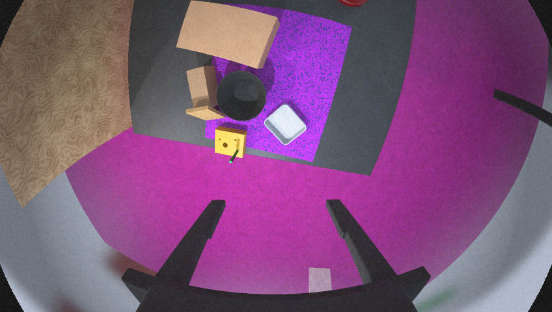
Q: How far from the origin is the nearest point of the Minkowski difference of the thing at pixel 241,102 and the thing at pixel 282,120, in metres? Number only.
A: 0.035
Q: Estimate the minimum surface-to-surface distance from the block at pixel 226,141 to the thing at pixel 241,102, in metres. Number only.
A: 0.051
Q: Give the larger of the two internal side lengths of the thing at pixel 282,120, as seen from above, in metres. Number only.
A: 0.082
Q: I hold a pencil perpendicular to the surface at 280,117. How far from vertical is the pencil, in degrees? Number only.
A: 0
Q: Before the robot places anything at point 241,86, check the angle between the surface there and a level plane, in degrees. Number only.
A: 1
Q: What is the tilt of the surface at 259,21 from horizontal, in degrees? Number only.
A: 0
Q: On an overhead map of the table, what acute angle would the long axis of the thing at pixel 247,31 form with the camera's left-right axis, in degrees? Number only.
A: 21
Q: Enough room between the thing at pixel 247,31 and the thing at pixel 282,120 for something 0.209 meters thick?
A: no
